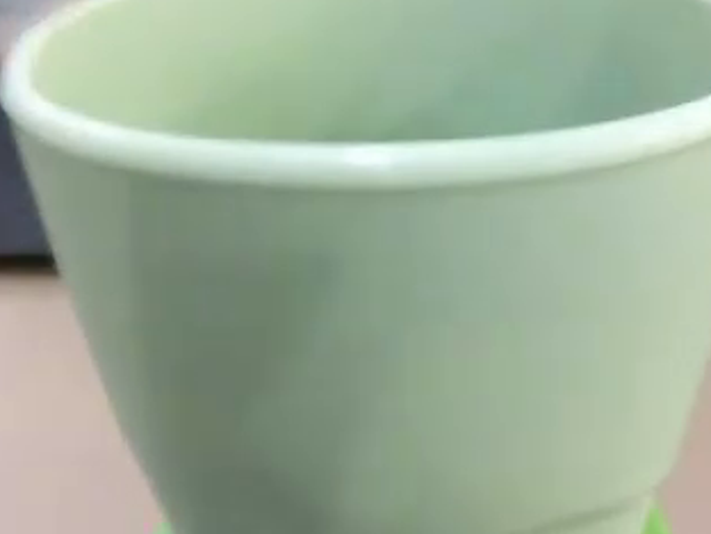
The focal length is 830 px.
Q: Quick one: depth of the spot at 413,432 (mm)?
A: Approximately 67 mm.
Q: How far from the camera would you say the spot at 671,229 is (mm)?
A: Maybe 61 mm.
Q: Does the spot at 700,507 or the spot at 461,188 sit farther from the camera?
A: The spot at 700,507 is further.
Q: Please report the distance between the lens and the spot at 584,345. Measure in mm.
A: It's 64 mm away.
